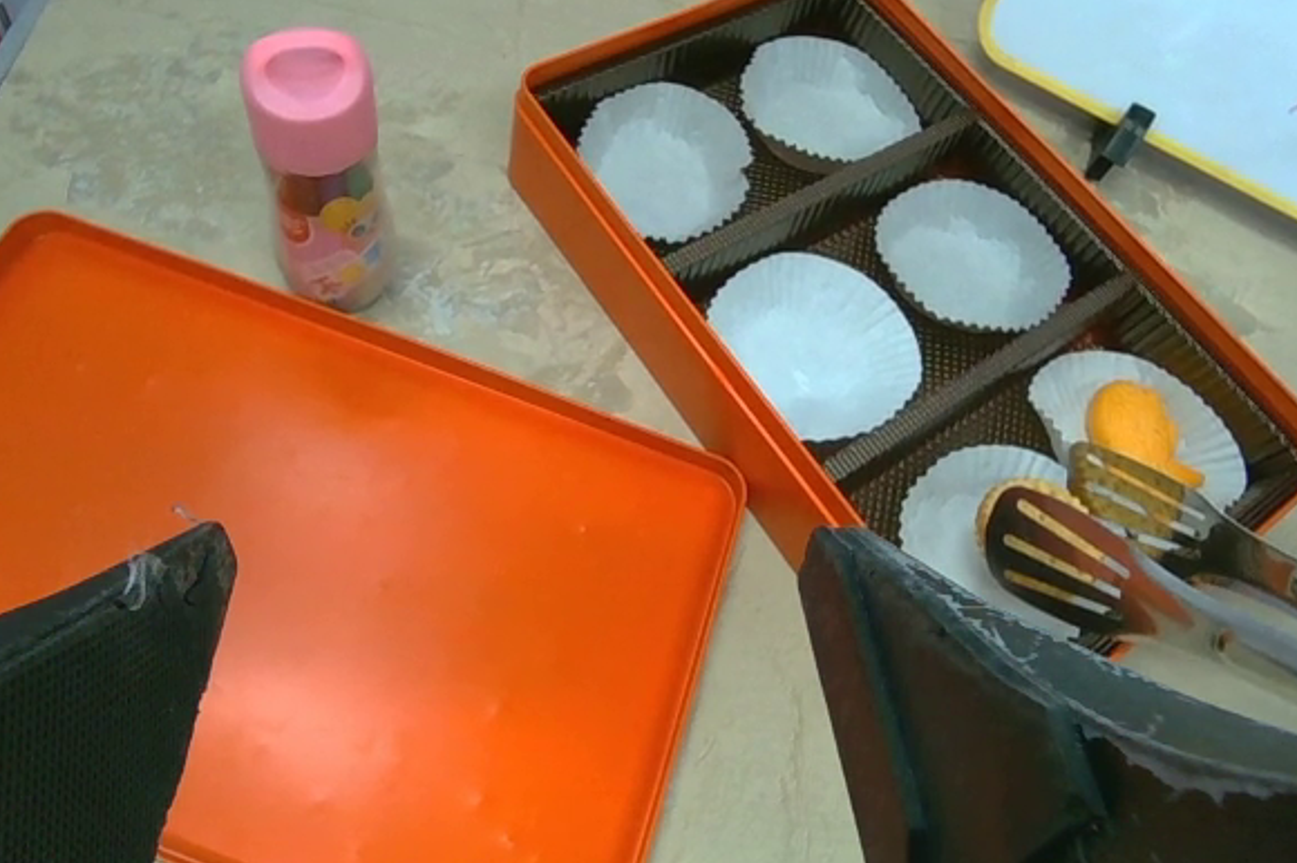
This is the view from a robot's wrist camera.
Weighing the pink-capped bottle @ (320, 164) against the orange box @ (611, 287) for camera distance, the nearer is the pink-capped bottle.
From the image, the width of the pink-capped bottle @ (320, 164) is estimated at 35 millimeters.
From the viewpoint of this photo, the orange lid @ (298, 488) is 370 millimeters away.
